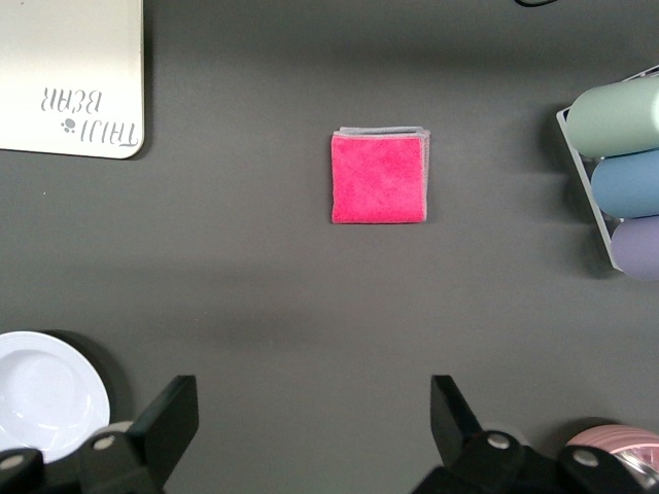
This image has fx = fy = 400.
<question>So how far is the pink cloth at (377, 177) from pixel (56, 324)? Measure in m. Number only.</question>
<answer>0.524</answer>
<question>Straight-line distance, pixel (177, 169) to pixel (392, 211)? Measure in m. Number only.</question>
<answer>0.294</answer>
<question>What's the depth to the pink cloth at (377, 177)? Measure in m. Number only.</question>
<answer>0.506</answer>
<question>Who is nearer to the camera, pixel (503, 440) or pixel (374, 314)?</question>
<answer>pixel (503, 440)</answer>
